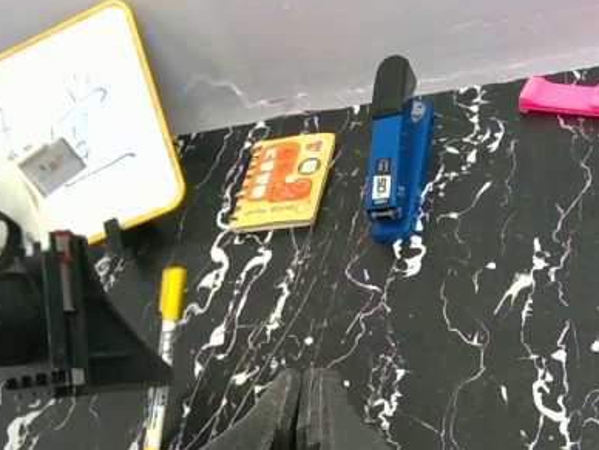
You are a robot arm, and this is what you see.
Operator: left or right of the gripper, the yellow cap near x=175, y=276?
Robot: left
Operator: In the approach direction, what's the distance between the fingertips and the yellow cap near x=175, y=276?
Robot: 22.4 cm
